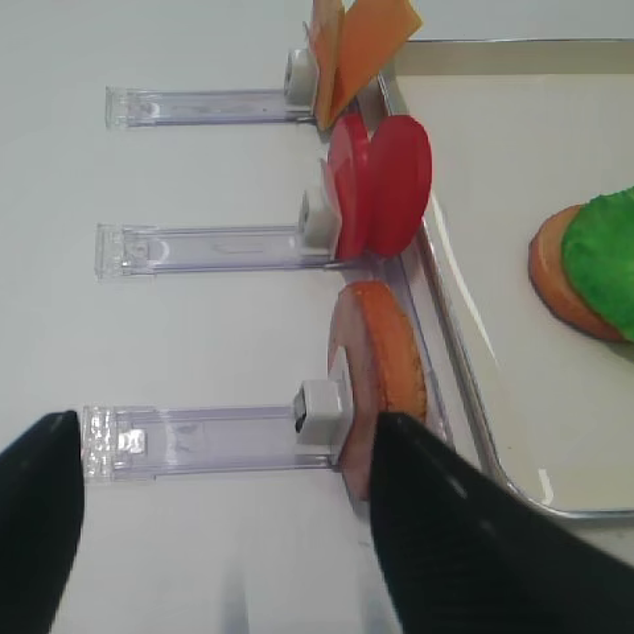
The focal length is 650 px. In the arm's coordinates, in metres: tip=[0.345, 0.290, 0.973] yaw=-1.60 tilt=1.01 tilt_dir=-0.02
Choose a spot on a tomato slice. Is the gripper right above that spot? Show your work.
Tomato slice: pixel (400, 152)
Spot straight below the gripper: (231, 629)
Gap right in the picture ≈ 0.096 m
Gap up in the picture ≈ 0.216 m
Picture right, in the arm's axes = (cos(yaw), sin(yaw)) = (cos(-1.60), sin(-1.60)) = (-0.029, -1.000)
Picture up, in the arm's axes = (-sin(yaw), cos(yaw)) = (1.000, -0.029)
Move = gap right · picture right + gap up · picture up = 0.096 · (-0.029, -1.000) + 0.216 · (1.000, -0.029) = (0.213, -0.102) m
Goal = tip + move = (0.345, 0.290) + (0.213, -0.102) = (0.558, 0.188) m
Distance to move = √(0.213² + (-0.102)²) = 0.236 m
Lined up (within 0.02 m)? 0.236 ≥ 0.02, so no
